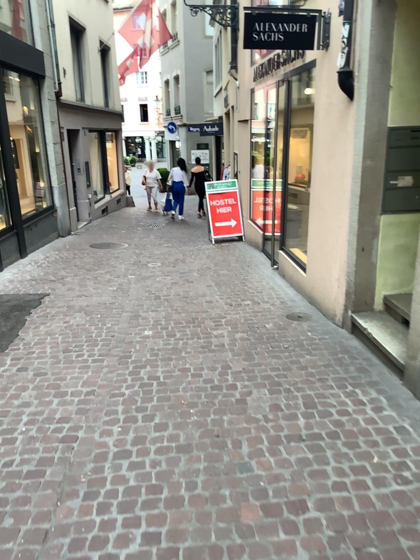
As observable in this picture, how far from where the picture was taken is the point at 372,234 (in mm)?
3820

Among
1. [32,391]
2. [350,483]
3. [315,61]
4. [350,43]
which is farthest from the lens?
[315,61]

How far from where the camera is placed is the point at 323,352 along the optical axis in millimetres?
3723

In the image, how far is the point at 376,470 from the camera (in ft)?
7.55

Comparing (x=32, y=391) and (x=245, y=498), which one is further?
(x=32, y=391)

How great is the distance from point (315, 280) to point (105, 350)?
2.24 metres

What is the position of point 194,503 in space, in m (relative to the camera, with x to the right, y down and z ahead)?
(-0.07, 1.06, 2.13)

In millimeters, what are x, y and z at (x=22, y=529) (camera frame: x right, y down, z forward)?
(-814, 1111, 2016)

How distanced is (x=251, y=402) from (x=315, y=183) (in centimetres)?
248

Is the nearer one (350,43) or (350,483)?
(350,483)

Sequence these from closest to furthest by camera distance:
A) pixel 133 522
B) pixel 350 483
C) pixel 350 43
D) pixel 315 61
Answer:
1. pixel 133 522
2. pixel 350 483
3. pixel 350 43
4. pixel 315 61

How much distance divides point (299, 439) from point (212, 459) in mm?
507

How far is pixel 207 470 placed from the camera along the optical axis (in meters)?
2.35

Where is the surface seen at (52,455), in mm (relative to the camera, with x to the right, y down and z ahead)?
(-849, 983, 2516)

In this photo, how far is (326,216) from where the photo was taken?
4484mm

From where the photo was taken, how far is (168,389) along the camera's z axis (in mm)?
3211

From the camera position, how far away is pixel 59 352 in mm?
3889

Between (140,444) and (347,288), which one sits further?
(347,288)

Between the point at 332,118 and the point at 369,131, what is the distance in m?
0.74

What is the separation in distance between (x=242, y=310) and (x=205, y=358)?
47.8 inches

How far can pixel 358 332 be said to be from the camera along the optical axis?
4.00 meters

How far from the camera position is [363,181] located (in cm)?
370

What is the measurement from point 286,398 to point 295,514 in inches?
40.0
